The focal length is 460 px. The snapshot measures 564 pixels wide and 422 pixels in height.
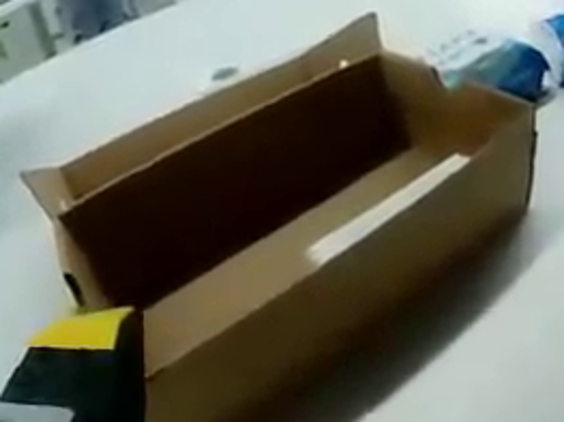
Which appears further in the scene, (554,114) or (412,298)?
(554,114)

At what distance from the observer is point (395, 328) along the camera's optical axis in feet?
0.868

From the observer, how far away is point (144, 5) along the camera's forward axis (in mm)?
2382

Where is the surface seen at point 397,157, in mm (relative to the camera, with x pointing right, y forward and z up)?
(100, 384, 46)

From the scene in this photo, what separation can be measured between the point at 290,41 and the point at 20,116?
1.691 ft

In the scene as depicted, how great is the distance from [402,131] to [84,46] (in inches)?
35.31

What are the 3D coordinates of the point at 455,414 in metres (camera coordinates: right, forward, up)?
(0.085, 0.214, -0.113)

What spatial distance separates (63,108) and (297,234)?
542mm

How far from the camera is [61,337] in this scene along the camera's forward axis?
0.100 m

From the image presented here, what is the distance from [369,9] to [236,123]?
0.496 m

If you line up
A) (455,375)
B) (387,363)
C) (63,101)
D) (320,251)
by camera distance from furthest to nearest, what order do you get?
(63,101)
(320,251)
(387,363)
(455,375)

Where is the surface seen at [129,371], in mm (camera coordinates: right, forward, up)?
(-36, 97, -38)

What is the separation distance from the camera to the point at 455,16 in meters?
0.600

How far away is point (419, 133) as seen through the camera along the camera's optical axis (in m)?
0.364

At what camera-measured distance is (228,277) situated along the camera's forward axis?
33.3cm

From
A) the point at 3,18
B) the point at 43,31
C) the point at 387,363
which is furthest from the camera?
the point at 43,31

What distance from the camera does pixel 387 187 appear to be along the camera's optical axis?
358mm

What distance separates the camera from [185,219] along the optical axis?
0.328 metres

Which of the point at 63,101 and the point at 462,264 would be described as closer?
the point at 462,264

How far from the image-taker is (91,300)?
0.245 meters

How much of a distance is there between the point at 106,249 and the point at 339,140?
0.203m

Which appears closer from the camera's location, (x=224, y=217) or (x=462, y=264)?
(x=462, y=264)

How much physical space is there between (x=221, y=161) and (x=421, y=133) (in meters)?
0.166
